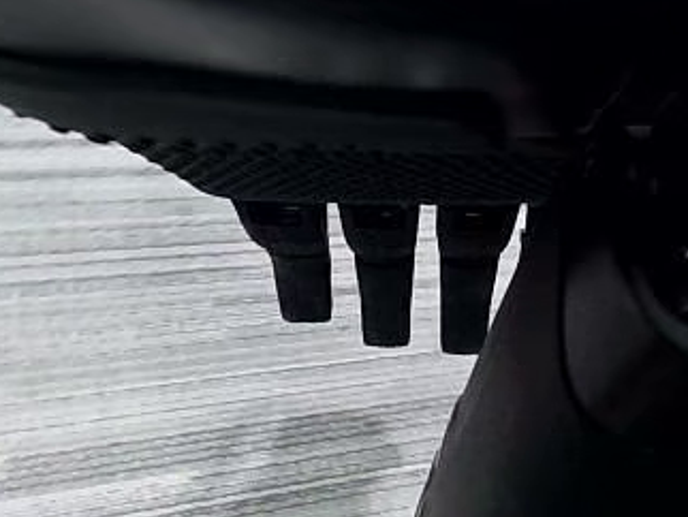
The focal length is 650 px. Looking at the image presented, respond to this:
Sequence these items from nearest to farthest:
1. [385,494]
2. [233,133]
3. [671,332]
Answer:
[671,332]
[233,133]
[385,494]

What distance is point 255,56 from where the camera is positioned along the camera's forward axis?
0.196 ft

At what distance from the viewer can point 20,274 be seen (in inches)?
21.87

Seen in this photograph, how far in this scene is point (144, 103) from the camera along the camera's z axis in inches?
2.68

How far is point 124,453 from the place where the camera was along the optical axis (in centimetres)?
52.2

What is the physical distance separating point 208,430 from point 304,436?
2.97 inches

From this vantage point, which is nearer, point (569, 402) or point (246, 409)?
point (569, 402)

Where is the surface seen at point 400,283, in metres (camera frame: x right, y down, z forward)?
(0.014, 0.006, 0.155)

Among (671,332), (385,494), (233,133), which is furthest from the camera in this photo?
(385,494)

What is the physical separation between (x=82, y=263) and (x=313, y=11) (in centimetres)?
54.8

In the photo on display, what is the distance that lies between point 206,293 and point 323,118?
0.513 metres

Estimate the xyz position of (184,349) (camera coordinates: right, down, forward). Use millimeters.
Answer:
(-127, 76, 549)

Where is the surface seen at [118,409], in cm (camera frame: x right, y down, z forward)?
(-17.3, 12.0, 53.1)

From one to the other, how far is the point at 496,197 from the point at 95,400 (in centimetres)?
51.2

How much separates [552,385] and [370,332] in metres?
0.109

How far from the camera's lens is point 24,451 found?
1.699 feet

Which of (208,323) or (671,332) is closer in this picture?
(671,332)

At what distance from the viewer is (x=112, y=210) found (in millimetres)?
579

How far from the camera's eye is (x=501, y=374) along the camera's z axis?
67 mm

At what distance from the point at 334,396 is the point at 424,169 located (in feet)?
1.597

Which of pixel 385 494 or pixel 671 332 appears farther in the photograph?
pixel 385 494

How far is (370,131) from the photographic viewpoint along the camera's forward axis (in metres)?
0.067

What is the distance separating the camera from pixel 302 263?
15.0cm
